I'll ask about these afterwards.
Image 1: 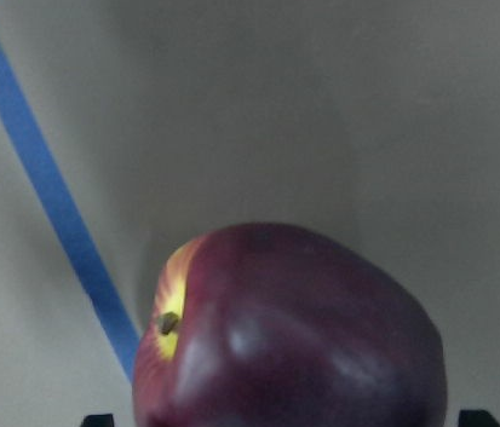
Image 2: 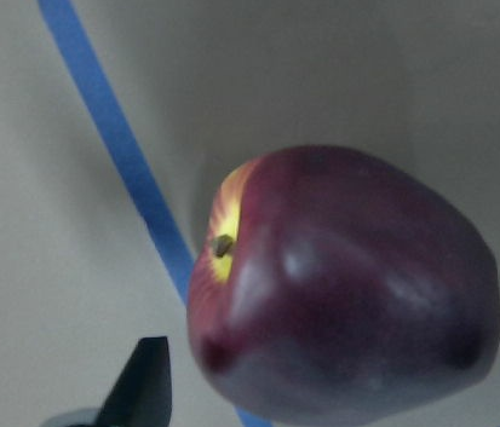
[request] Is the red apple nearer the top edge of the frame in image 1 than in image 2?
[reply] no
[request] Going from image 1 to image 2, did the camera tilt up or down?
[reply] down
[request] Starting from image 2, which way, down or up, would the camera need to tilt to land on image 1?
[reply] up
